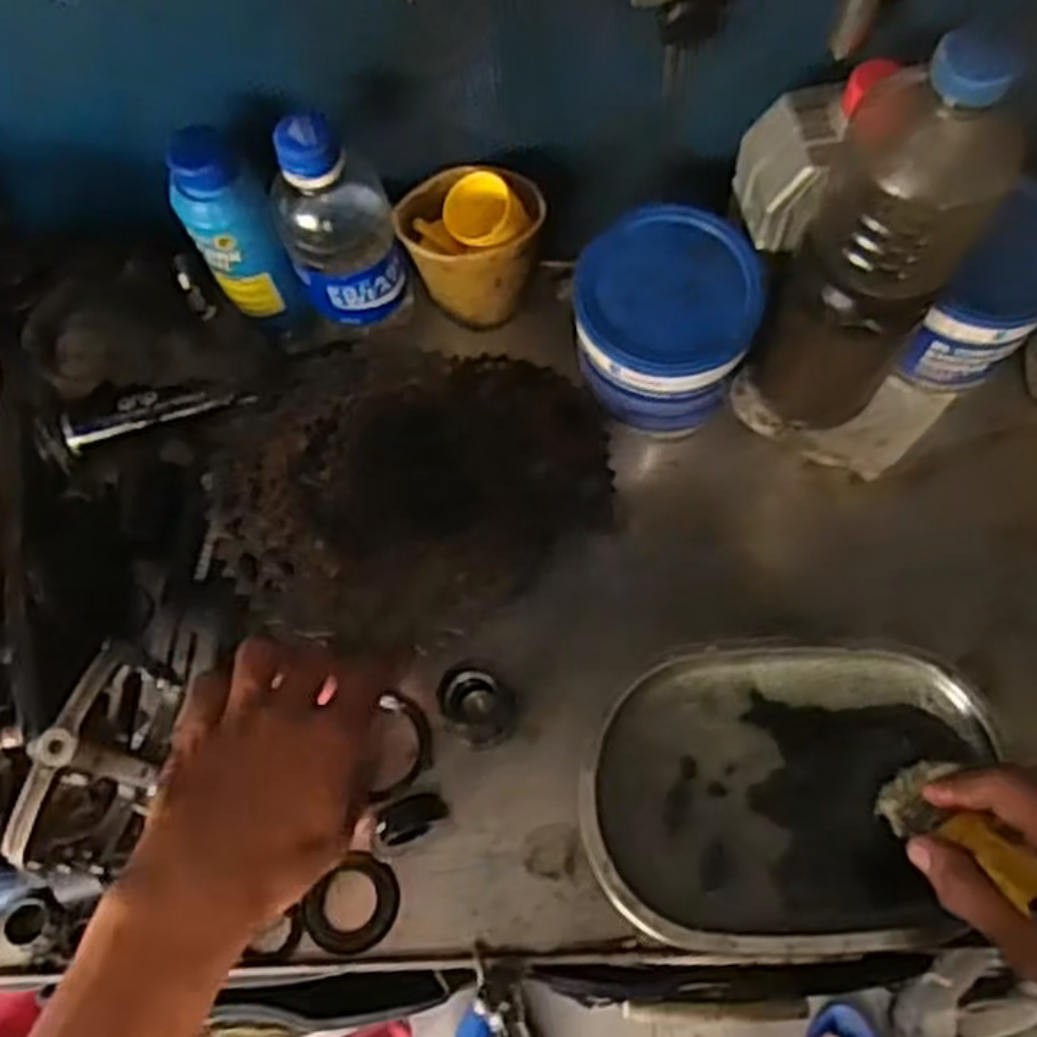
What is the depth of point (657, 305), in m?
0.547
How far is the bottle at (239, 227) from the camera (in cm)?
58.9
